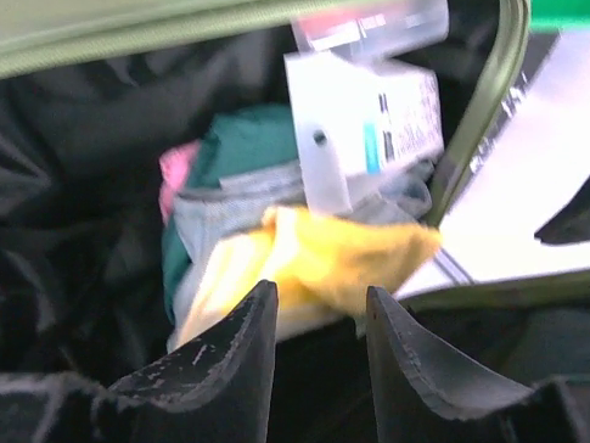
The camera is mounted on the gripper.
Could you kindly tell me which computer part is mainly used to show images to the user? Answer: The monitor.
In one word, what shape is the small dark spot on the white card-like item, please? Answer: Round
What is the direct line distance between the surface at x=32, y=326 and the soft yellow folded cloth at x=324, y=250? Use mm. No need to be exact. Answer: It's about 222 mm.
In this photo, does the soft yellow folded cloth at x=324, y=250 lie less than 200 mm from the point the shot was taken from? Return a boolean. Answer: False
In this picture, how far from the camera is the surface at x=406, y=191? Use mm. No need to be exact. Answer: The surface at x=406, y=191 sits about 424 mm away.
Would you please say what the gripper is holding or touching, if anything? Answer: Apparently nothing yet.
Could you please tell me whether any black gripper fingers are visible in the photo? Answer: Yes, two are visible.
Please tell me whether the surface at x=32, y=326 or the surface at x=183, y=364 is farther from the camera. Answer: The surface at x=32, y=326 sits farther back.
